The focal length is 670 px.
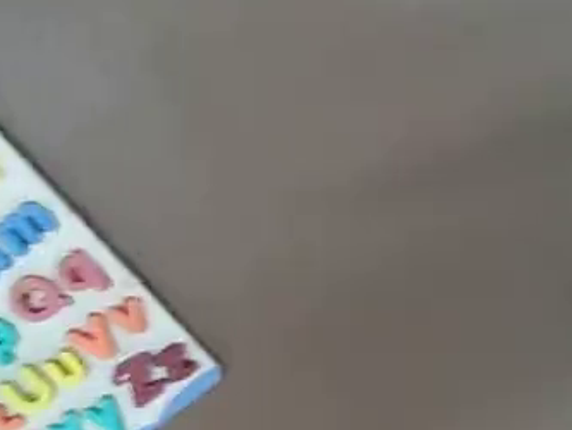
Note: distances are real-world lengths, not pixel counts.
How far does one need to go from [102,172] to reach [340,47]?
0.179 m

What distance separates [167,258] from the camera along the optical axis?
0.475m

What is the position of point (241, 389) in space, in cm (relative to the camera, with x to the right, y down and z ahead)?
(-3.3, 13.1, 49.9)

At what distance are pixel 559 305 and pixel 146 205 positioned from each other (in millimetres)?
313

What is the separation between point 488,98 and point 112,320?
0.305 metres

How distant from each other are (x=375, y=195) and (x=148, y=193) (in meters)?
0.156

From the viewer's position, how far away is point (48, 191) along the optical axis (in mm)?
459

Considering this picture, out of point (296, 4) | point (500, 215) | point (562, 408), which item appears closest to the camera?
point (296, 4)

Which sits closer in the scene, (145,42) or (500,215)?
(145,42)

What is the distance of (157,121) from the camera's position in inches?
17.82

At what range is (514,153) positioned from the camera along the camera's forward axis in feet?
1.522

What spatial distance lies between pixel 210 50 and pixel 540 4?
0.222m

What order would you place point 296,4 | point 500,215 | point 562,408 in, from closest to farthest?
point 296,4 → point 500,215 → point 562,408

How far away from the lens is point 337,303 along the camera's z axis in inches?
19.12

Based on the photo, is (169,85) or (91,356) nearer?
(169,85)

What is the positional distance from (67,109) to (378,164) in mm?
208

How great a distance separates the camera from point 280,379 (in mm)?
498

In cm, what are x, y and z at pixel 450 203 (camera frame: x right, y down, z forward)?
(11.8, -0.8, 47.1)

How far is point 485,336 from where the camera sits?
0.495m

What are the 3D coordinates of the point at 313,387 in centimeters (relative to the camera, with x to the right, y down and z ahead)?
(2.1, 13.1, 50.1)

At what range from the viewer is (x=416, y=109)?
1.494 ft

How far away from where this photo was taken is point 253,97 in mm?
451

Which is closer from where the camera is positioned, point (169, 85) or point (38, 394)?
point (169, 85)
